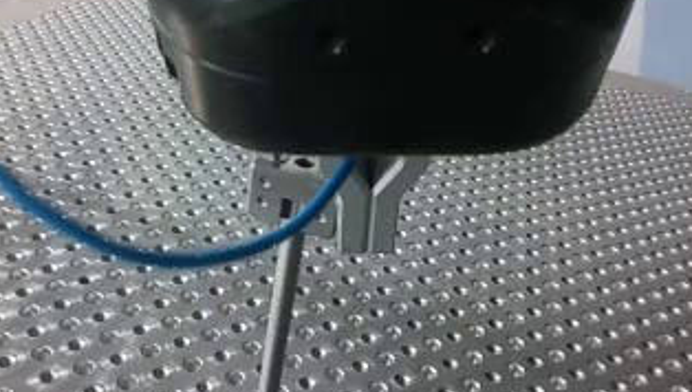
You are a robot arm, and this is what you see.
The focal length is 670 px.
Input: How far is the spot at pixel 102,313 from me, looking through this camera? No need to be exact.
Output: 31 centimeters
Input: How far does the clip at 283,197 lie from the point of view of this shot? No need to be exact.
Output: 21 centimeters
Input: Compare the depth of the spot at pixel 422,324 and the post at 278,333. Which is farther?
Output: the spot at pixel 422,324
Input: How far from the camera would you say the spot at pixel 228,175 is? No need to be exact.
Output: 44 centimeters
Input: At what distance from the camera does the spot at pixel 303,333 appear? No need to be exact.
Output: 33 centimeters
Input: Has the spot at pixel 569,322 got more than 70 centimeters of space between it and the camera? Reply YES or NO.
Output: NO
